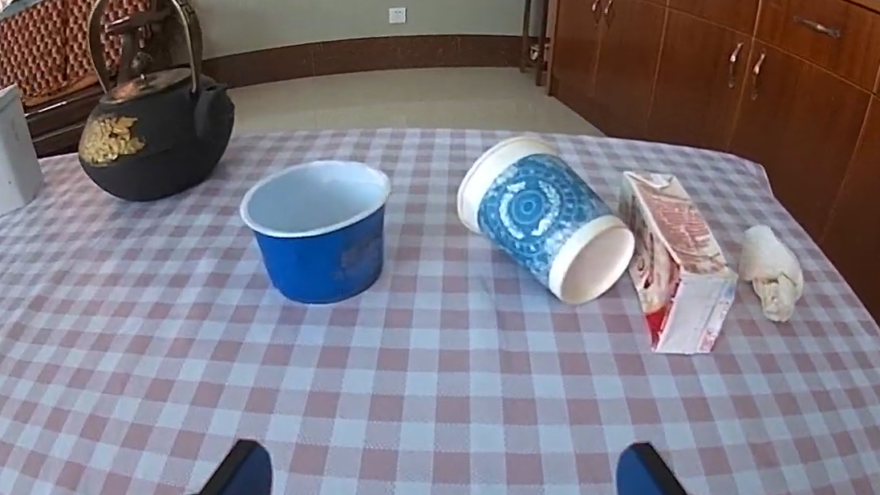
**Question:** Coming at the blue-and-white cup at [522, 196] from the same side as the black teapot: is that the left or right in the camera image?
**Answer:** left

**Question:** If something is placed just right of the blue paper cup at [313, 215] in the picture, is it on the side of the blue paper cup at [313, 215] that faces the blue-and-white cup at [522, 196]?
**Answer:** yes

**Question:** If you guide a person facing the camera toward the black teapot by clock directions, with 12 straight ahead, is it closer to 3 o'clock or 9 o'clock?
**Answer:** 3 o'clock

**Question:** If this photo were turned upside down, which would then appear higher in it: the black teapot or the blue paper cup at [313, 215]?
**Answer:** the blue paper cup

